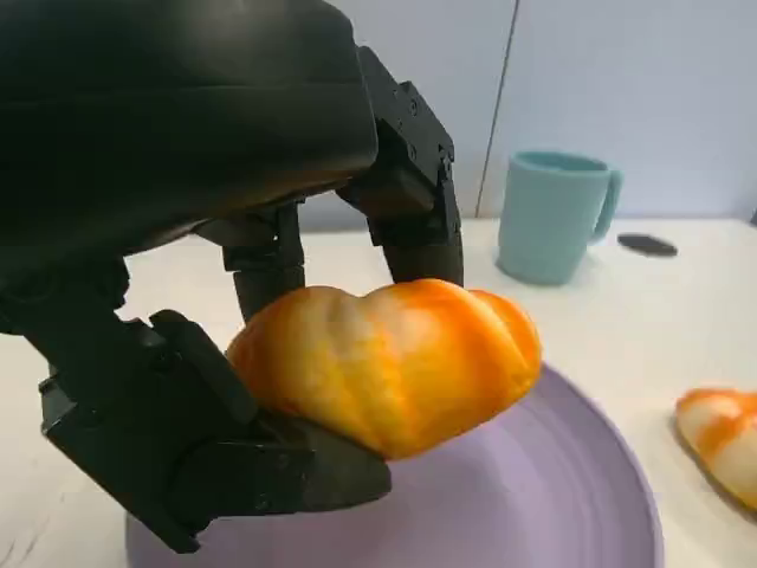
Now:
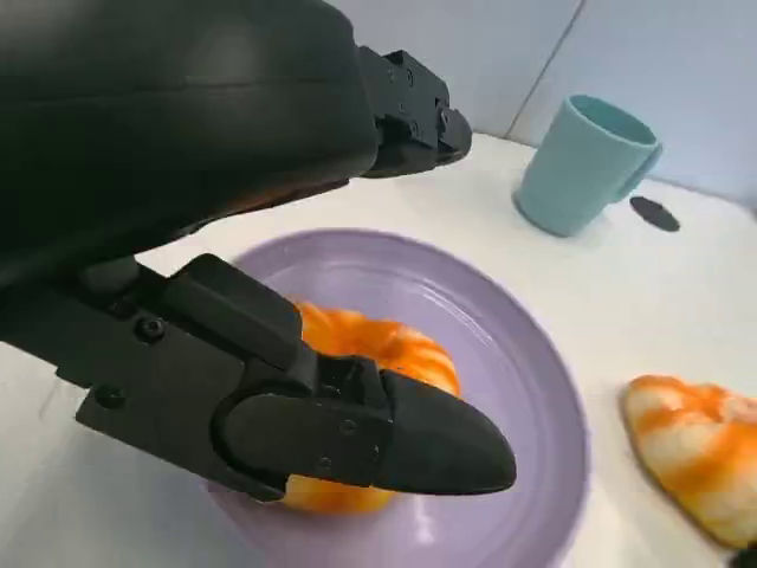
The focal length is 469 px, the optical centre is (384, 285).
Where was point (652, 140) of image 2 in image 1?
[604, 167]
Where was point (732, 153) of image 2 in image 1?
[698, 173]
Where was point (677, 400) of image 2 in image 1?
[734, 406]
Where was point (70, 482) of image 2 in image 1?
out of view
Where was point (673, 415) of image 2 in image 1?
[736, 424]
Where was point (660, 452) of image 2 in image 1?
[733, 468]
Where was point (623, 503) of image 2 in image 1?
[719, 544]
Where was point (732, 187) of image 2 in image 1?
[715, 205]
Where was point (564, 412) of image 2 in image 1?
[605, 447]
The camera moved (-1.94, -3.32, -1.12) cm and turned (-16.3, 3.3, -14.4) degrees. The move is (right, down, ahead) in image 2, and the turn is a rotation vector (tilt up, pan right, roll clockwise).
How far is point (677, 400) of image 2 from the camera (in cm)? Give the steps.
Match in image 1: (734, 406)
Lens distortion: small
Corrected for the turn = (734, 406) rotated by (16.3, -3.3, 14.4) degrees = (656, 341)
Shift in y = 341 − 400 = -59 px
Pixels from centre = 341 − 285 = 56 px
Depth = (focal length × move down − pixels from centre × move ahead) ÷ shift = (469 × (-3.32) − 56 × (-1.12)) ÷ (-59) = (-1557.08 − (-62.72)) ÷ (-59) = -1494.36 ÷ (-59) = 25.3 cm
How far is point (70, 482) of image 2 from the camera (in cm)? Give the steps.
Match in image 1: out of view, so can't triangulate
Depth ≈ 17.3 cm
